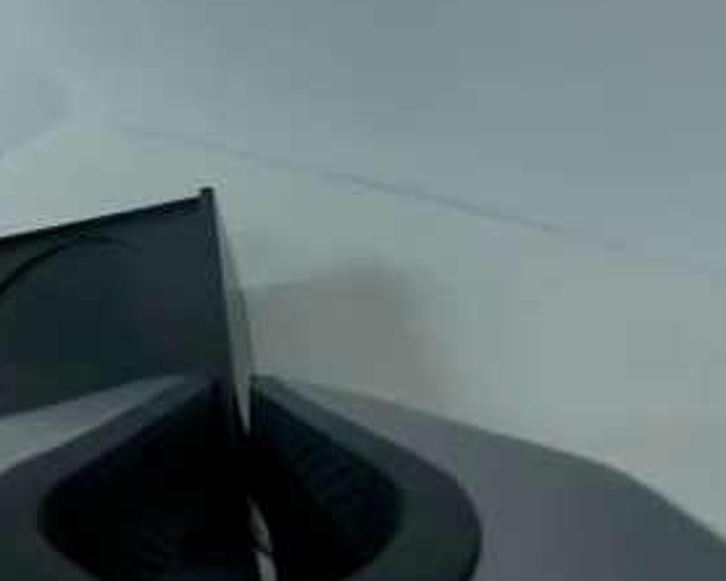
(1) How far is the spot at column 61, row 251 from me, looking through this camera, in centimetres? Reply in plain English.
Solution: The depth of the spot at column 61, row 251 is 14.2 cm.
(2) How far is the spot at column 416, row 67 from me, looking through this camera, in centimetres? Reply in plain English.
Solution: The depth of the spot at column 416, row 67 is 20.4 cm.
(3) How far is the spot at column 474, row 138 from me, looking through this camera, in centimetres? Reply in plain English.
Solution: The depth of the spot at column 474, row 138 is 22.7 cm.
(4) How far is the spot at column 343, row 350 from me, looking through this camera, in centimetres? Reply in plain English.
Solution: The depth of the spot at column 343, row 350 is 21.9 cm.
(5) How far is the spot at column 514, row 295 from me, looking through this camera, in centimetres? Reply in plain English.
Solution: The depth of the spot at column 514, row 295 is 24.3 cm.
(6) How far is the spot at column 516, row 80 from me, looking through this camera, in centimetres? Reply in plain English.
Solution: The depth of the spot at column 516, row 80 is 19.2 cm.
